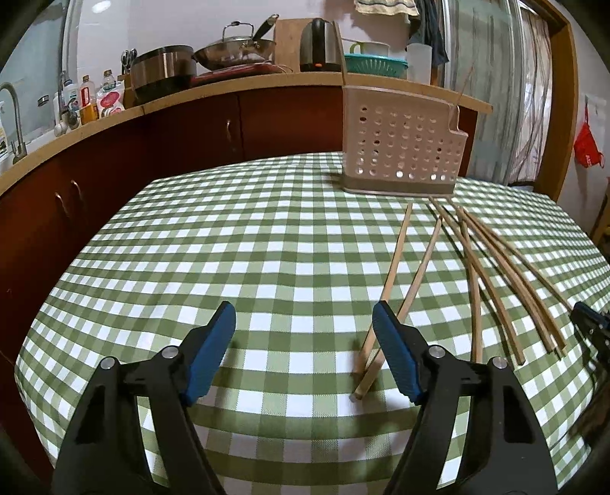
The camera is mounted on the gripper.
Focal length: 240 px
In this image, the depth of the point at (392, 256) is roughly 209 millimetres.
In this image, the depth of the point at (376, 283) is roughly 184 millimetres.
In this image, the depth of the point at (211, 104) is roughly 560 millimetres.
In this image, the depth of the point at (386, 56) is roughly 699 millimetres.
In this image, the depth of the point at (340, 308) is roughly 165 millimetres.
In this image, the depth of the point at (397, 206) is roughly 284 millimetres.
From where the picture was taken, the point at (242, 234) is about 241 millimetres away.
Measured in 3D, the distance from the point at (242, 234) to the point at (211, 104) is 554 millimetres.
